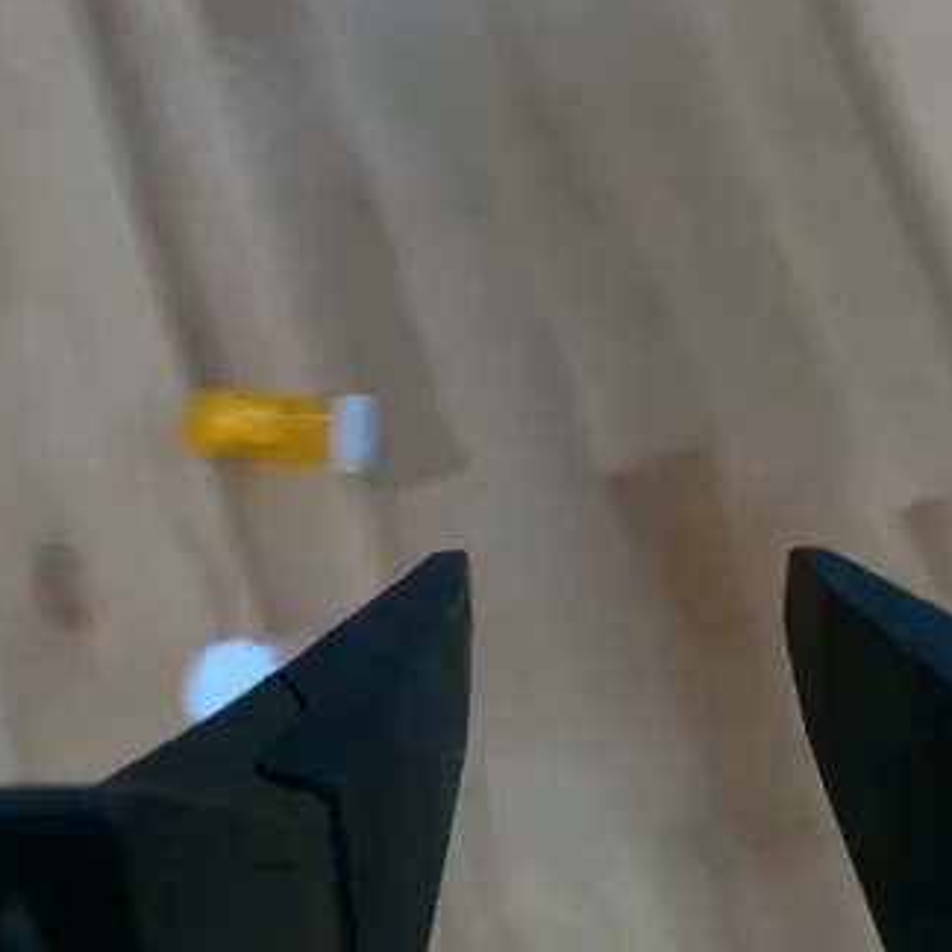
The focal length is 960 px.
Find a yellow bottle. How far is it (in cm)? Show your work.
Pixel: (277, 427)
Edges: (185, 425), (373, 434)
Size in the image = sqrt((373 - 185)**2 + (434 - 425)**2) = 188 px
True size ~ 6.5 cm
Depth = focal length * true size / size in the image = 960 * 6.5 / 188 = 33.2 cm
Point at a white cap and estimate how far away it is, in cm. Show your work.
Pixel: (354, 409)
Edges: (354, 395), (354, 471)
Size in the image = 471 - 395 = 76 px
True size ~ 2.6 cm
Depth = focal length * true size / size in the image = 960 * 2.6 / 76 = 32.8 cm
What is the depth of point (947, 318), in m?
0.345
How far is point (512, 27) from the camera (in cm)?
36.0
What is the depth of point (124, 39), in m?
0.361
